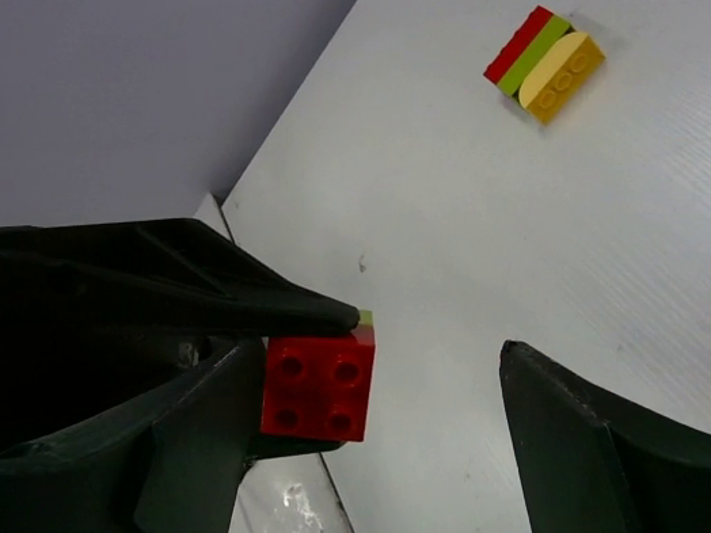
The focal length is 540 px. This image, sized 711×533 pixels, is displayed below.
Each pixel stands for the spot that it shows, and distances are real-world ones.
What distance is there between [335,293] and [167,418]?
1.444 feet

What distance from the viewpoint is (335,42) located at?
64.6cm

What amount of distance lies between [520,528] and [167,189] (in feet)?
2.03

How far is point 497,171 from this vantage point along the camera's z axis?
42.5cm

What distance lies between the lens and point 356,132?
572 millimetres

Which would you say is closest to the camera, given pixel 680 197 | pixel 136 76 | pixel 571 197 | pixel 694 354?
pixel 694 354

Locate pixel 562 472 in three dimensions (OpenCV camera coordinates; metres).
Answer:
(0.038, 0.038, 0.095)

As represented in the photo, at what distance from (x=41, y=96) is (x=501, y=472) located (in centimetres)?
62.1

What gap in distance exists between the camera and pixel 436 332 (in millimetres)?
430

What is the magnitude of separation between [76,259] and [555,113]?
35.2 centimetres

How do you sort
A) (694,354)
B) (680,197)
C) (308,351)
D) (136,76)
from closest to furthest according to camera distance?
(308,351) < (694,354) < (680,197) < (136,76)

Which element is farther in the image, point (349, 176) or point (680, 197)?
point (349, 176)

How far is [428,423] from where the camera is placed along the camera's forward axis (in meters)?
0.41

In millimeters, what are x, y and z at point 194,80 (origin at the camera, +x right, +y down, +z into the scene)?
(-199, -230, 671)

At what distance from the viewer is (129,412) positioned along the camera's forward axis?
0.09m

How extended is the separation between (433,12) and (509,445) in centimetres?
41.2

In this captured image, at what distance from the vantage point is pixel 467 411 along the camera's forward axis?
39.0 cm

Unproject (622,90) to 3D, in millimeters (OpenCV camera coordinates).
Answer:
(186, -123, 365)

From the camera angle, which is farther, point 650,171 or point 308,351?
point 650,171

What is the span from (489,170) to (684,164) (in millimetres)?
146

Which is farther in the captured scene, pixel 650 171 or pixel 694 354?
pixel 650 171

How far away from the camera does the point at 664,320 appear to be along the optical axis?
0.31 metres

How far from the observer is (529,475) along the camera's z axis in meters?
0.12
